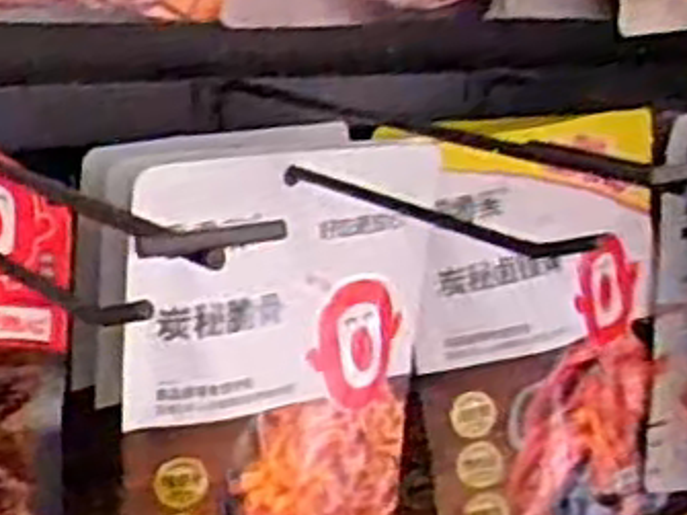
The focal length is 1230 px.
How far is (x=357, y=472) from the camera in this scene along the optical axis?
641 millimetres

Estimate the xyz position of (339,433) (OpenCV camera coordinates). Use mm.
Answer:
(-2, 89, 622)

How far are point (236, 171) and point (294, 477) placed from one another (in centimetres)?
15.5

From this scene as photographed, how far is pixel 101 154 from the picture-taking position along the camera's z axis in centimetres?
53.6

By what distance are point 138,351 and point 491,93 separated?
0.844 ft

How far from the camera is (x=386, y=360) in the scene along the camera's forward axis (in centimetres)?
64.0

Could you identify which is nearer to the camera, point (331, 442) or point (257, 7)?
point (257, 7)

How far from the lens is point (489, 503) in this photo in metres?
0.699

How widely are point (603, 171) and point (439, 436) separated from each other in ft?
0.586

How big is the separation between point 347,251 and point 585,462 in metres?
0.233

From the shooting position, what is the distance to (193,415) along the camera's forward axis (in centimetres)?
56.1

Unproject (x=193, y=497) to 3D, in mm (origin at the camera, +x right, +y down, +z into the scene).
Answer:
(-70, 113, 568)

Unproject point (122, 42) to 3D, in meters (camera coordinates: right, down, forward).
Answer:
(-0.100, -0.097, 0.557)

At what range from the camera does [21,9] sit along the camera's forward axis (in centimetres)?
44.6

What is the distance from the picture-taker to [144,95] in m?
0.579

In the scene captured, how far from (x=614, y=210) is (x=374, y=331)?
17.5cm

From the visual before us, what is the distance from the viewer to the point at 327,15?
22.07 inches

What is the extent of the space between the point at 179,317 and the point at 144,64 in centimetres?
11.9

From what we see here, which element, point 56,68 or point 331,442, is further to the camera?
point 331,442

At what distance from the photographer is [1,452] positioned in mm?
529
